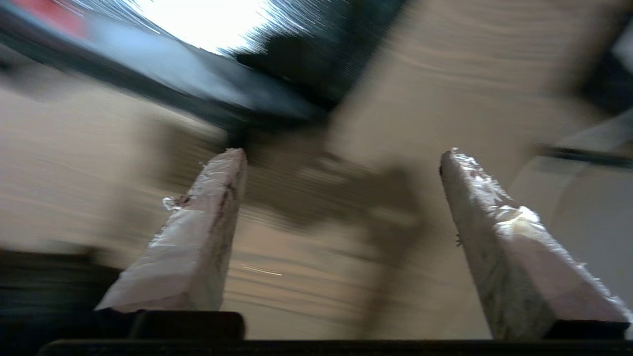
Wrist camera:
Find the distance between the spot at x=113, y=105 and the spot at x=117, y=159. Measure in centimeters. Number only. 6.2
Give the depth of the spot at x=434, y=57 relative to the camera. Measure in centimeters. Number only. 40.7
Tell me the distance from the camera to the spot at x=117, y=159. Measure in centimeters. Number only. 36.7
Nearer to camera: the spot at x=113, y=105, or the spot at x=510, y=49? spot at x=113, y=105
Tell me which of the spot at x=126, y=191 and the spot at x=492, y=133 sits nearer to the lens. spot at x=126, y=191
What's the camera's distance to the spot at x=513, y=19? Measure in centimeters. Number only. 41.0
